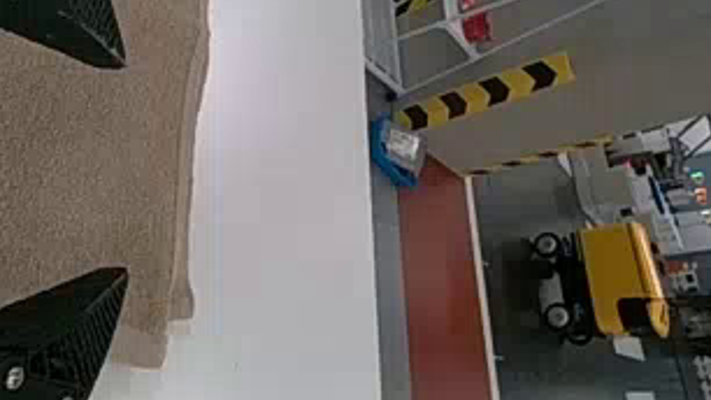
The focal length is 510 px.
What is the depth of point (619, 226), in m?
3.526
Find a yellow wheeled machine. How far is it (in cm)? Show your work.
Position in the image: (602, 296)
Edges: (595, 229), (607, 335)
Span in the image = sqrt((607 - 595)^2 + (335 - 229)^2) = 107 px
True span: about 72.6 cm
Distance from the camera = focal length * true span / span in the image = 510 * 72.6 / 107 = 346.0 cm
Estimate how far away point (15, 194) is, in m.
0.220
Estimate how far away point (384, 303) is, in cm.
200.7
